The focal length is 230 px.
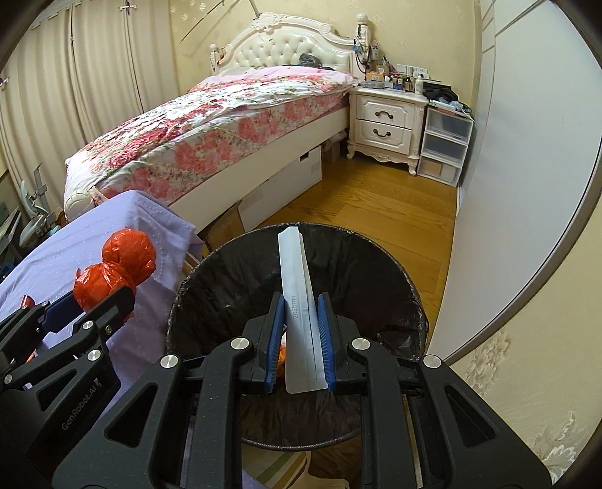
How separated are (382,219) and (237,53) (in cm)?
234.5

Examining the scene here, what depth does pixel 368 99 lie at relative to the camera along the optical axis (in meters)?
1.304

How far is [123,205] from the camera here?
273 millimetres

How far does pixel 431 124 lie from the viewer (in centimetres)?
122.9

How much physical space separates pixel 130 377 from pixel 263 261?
0.221 meters

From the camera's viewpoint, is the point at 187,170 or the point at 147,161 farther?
the point at 187,170

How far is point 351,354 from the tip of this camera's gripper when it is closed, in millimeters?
57

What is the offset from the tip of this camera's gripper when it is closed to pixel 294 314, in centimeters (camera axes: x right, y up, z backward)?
(-0.5, 0.0, 1.6)

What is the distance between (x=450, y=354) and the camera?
1.388 feet

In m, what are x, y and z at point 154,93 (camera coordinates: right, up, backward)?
(-1.897, 1.925, -2.064)

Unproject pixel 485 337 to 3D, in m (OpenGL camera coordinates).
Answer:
(0.338, -0.175, -0.302)

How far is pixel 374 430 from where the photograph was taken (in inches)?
1.65

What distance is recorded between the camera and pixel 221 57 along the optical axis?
2011 mm

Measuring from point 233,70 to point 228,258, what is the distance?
2.494 meters

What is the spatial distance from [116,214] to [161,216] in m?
0.088

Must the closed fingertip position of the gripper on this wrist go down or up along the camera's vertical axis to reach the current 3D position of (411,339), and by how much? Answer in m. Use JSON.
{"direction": "down", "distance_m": 0.059}

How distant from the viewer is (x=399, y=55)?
125.8 cm

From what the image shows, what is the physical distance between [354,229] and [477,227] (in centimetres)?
61.5

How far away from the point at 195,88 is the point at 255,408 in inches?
103.72

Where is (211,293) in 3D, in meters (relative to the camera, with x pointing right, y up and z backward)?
(-0.117, -0.066, -0.280)

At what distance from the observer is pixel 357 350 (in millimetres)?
74

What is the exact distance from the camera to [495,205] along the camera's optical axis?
18.89 inches

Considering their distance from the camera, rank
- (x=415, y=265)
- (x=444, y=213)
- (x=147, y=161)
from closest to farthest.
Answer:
(x=147, y=161)
(x=415, y=265)
(x=444, y=213)

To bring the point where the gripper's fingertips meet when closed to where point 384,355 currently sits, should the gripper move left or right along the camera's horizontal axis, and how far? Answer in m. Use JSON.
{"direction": "right", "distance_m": 0.027}

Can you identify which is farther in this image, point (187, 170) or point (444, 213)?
point (444, 213)

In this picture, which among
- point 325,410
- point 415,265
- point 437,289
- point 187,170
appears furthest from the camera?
point 415,265

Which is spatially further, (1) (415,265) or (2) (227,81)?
(2) (227,81)
